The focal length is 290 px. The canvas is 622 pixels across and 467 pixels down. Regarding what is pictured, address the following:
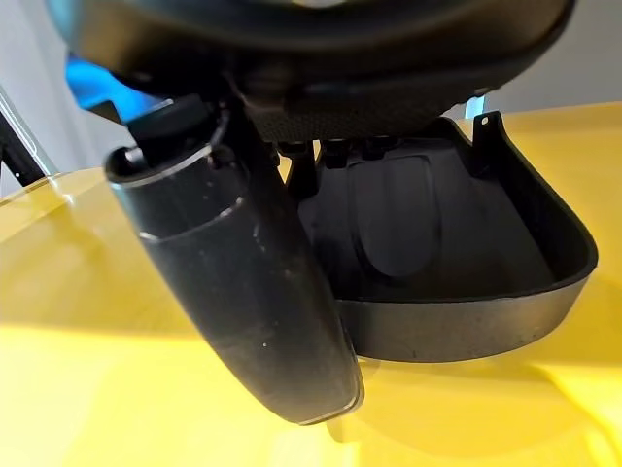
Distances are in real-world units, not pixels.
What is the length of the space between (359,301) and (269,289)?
0.155 feet

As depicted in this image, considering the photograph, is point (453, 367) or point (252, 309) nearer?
point (252, 309)

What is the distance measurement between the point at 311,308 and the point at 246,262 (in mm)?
21

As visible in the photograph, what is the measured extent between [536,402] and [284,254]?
0.110 meters

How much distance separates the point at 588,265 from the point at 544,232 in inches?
1.50

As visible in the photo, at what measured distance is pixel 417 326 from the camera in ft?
0.325

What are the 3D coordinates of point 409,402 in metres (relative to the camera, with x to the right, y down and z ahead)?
(0.038, 0.061, 0.112)

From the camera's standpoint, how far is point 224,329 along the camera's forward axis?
0.066m

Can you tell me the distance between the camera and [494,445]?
9.6 cm

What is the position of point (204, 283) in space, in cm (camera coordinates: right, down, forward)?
(-2.2, 0.8, 6.1)

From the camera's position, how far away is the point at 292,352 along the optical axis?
72 millimetres

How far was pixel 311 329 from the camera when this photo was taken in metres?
0.072

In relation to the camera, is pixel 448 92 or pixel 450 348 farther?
pixel 450 348

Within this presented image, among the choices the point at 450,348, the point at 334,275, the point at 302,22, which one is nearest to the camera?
the point at 302,22

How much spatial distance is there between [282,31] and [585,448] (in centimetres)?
14.2

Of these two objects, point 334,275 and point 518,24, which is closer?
point 518,24

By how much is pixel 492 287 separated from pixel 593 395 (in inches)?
2.00

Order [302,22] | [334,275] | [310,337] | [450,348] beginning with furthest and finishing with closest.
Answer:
1. [334,275]
2. [450,348]
3. [310,337]
4. [302,22]

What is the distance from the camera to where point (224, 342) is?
2.69 inches

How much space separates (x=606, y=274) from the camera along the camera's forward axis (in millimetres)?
141

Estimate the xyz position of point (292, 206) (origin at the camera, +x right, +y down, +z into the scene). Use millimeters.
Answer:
(-4, -8, 67)

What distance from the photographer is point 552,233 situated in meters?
0.139

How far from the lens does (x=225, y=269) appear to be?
0.060 m
